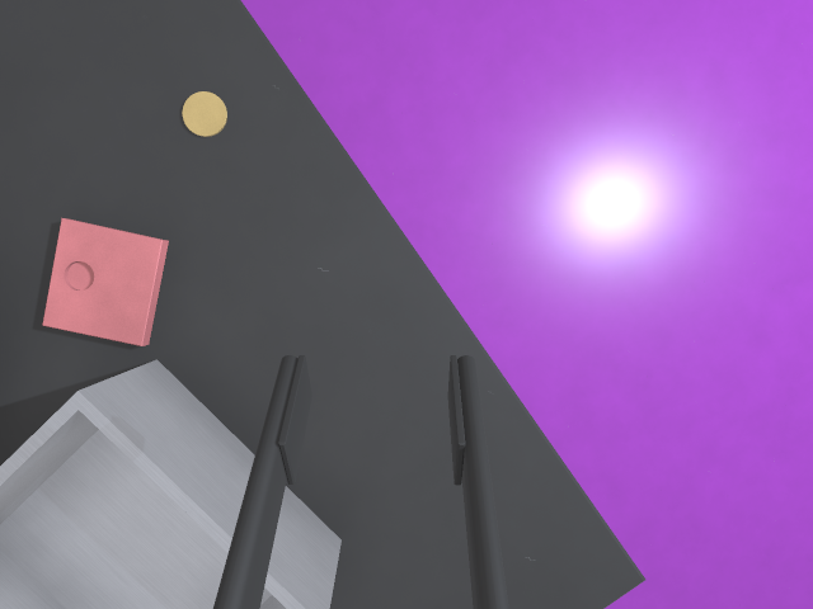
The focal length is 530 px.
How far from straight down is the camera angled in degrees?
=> 4
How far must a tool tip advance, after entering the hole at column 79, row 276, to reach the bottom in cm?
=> 0.3
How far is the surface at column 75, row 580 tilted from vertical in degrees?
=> 90
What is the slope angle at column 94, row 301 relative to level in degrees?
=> 0
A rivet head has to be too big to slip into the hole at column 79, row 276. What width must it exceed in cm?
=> 1.7
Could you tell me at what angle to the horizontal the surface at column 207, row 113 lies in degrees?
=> 0
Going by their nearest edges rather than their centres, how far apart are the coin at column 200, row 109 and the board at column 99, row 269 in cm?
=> 6.4
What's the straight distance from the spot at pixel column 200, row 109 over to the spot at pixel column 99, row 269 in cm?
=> 10.8
